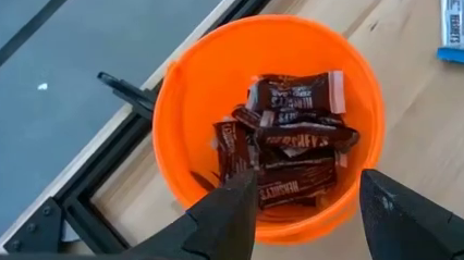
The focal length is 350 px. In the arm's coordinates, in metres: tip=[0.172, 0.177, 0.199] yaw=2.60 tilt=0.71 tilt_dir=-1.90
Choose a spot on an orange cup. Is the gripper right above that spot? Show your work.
Orange cup: pixel (279, 45)
Going straight down, the gripper lands at: (329, 216)
Offset right in the image: about -0.032 m
Offset up in the image: about 0.124 m
Image right, in the arm's axes = (cos(yaw), sin(yaw)) = (cos(2.60), sin(2.60)) = (-0.857, 0.516)
Image up, in the arm's axes = (-sin(yaw), cos(yaw)) = (-0.516, -0.857)
Move = offset right * image right + offset up * image up = -0.032 * (-0.857, 0.516) + 0.124 * (-0.516, -0.857) = (-0.037, -0.123) m
Target = tip + move = (0.172, 0.177) + (-0.037, -0.123) = (0.135, 0.054) m
Length of the move = sqrt((-0.037)^2 + (-0.123)^2) = 0.128 m
Lined up (within 0.02 m)? 0.128 >= 0.02, so no
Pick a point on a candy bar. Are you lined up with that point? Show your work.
Candy bar: pixel (279, 91)
Going straight down, the gripper lands at: (329, 216)
Offset right in the image: about -0.034 m
Offset up in the image: about 0.093 m
Image right, in the arm's axes = (cos(yaw), sin(yaw)) = (cos(2.60), sin(2.60)) = (-0.857, 0.516)
Image up, in the arm's axes = (-sin(yaw), cos(yaw)) = (-0.516, -0.857)
Move = offset right * image right + offset up * image up = -0.034 * (-0.857, 0.516) + 0.093 * (-0.516, -0.857) = (-0.019, -0.097) m
Target = tip + move = (0.172, 0.177) + (-0.019, -0.097) = (0.153, 0.080) m
Length of the move = sqrt((-0.019)^2 + (-0.097)^2) = 0.099 m
Lined up (within 0.02 m)? 0.099 >= 0.02, so no
